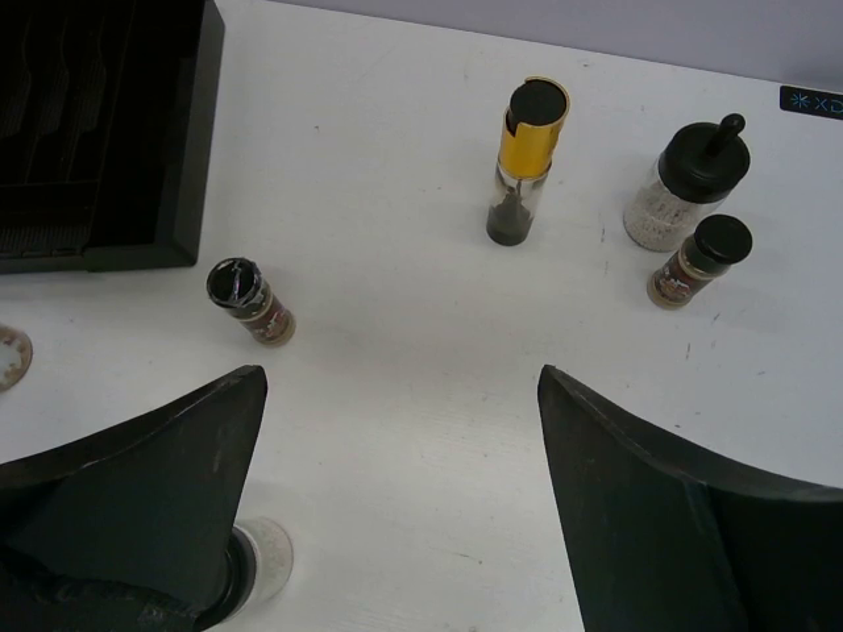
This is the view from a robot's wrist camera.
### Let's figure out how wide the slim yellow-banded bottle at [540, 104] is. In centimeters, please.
My estimate is 4.0 cm.

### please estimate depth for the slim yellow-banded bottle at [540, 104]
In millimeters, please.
I'd estimate 344 mm.

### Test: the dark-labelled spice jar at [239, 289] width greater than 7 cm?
no

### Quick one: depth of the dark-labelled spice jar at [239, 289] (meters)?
It's about 0.379 m away.

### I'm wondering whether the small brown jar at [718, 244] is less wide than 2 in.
yes

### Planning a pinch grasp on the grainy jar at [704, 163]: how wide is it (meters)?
About 0.061 m, judging by the image.

